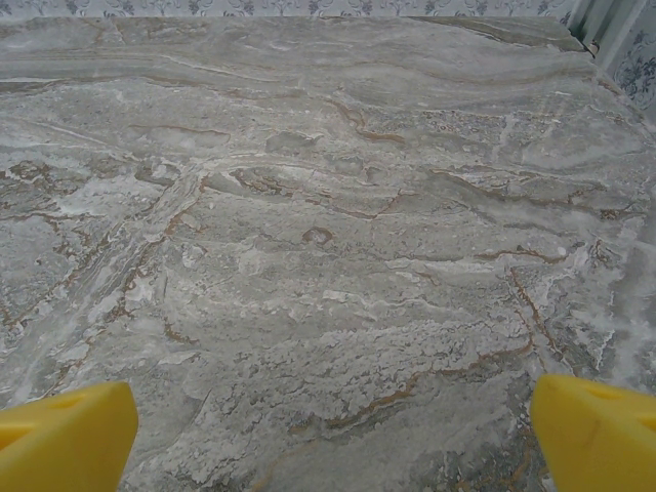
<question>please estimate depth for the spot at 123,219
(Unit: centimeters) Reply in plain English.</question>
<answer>The camera is 21.0 cm from the spot at 123,219.</answer>
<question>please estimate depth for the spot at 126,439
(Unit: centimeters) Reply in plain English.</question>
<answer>The camera is 9.1 cm from the spot at 126,439.</answer>
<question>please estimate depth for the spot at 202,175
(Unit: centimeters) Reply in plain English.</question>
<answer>The camera is 23.2 cm from the spot at 202,175.</answer>
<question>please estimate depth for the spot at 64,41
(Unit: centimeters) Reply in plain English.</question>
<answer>The camera is 33.0 cm from the spot at 64,41.</answer>
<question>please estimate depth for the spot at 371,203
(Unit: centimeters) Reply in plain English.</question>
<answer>The camera is 22.1 cm from the spot at 371,203.</answer>
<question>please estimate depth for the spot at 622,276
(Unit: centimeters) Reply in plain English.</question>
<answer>The camera is 19.4 cm from the spot at 622,276.</answer>
